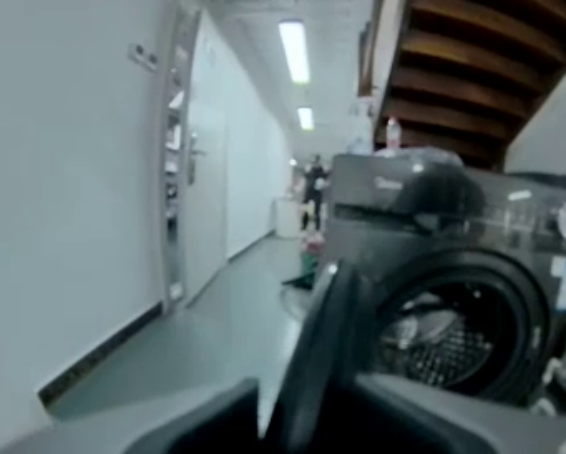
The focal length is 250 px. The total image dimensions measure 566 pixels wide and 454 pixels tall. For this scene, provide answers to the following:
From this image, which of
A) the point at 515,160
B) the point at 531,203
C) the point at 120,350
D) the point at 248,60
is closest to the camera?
the point at 531,203

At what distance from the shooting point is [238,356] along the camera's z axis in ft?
3.782

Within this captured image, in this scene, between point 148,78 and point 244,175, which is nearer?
point 148,78

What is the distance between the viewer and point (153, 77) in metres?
1.258

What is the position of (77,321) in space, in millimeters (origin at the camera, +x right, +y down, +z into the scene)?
(-899, 380, 873)

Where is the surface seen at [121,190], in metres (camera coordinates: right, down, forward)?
(-0.808, -0.197, 1.160)

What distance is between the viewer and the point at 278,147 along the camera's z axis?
14.063ft

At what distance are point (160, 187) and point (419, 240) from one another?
1420 mm

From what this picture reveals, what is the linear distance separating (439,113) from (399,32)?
2.480 feet

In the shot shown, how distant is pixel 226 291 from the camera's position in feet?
6.266

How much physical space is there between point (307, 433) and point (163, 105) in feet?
5.476

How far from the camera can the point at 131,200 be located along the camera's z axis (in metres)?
1.237

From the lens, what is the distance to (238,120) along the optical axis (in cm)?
249.6

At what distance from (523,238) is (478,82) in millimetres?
1795

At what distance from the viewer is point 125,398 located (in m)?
0.798

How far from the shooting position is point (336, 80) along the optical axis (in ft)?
10.797

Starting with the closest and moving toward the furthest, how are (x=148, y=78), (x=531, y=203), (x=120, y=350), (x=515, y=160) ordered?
(x=531, y=203), (x=120, y=350), (x=148, y=78), (x=515, y=160)

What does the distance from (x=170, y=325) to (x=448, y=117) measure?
246.7 centimetres

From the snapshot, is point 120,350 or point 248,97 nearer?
point 120,350

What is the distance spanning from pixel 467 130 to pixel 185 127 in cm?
207.1

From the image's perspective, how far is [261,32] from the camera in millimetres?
2394

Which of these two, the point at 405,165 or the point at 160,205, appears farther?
the point at 160,205

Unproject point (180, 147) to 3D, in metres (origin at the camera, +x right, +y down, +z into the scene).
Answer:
(-0.631, -0.496, 1.480)
